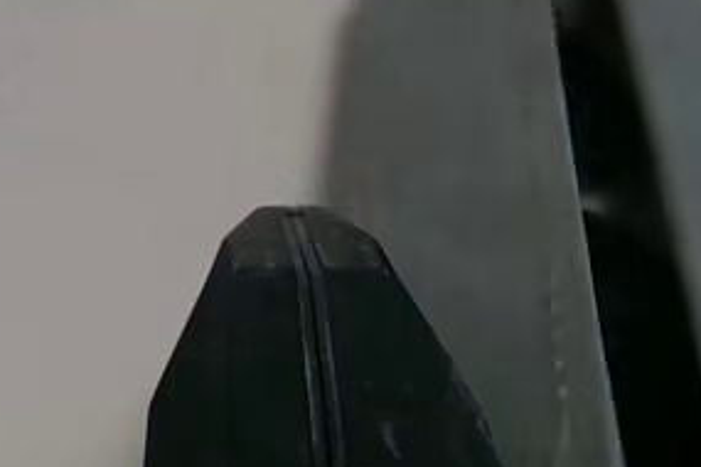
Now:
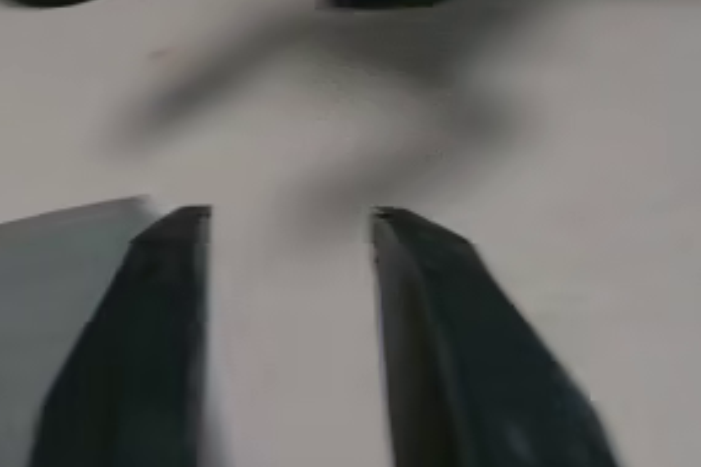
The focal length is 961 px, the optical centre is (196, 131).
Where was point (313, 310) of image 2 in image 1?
out of view
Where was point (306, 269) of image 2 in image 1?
out of view
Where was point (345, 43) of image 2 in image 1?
out of view
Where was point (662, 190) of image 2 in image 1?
out of view
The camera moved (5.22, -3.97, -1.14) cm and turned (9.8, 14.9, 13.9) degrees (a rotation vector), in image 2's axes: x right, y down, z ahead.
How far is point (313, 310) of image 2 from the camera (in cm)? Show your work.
Match in image 1: out of view, so can't triangulate
Depth by eye ≈ 22.9 cm
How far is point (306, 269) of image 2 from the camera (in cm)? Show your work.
Match in image 1: out of view, so can't triangulate
Depth by eye ≈ 24.2 cm
